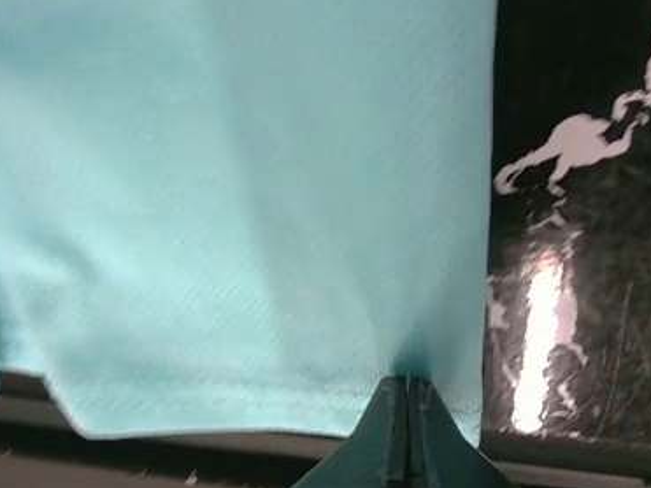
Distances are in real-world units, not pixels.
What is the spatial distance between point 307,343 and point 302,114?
0.174 feet

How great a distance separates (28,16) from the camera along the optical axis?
11.7 cm

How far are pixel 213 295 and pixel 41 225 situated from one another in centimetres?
3.6

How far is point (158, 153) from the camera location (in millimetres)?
128

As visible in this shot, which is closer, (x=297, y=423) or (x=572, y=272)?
(x=572, y=272)

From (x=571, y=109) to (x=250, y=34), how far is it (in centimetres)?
5.1

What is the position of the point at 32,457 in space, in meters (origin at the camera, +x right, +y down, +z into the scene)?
(-0.092, 0.067, 0.223)

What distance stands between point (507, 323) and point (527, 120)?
4.6 centimetres

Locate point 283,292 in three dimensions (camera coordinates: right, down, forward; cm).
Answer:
(-0.8, 1.0, 14.2)

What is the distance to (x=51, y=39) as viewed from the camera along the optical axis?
119mm

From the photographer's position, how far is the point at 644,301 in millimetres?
123

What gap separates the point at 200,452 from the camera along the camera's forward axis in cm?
20.8

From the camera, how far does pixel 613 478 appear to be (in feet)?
0.541

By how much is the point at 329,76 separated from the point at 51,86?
0.048m

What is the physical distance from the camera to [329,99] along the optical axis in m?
0.113

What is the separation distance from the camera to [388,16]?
0.335 feet

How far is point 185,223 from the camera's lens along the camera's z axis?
13.7cm

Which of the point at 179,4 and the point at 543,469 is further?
the point at 543,469

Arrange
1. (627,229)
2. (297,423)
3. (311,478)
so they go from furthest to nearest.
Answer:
(297,423) > (627,229) > (311,478)

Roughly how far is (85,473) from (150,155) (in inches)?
5.31

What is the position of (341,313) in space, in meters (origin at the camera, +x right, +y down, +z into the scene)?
(0.003, 0.014, 0.141)

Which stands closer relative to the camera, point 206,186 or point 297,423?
point 206,186

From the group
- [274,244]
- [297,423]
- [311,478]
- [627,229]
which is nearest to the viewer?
[311,478]
